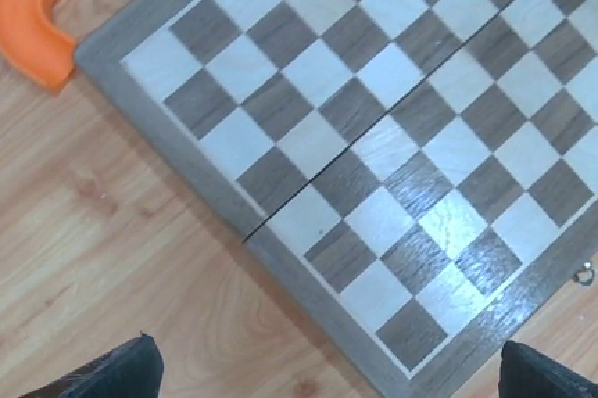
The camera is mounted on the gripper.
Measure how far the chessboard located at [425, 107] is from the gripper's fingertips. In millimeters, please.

~239 millimeters

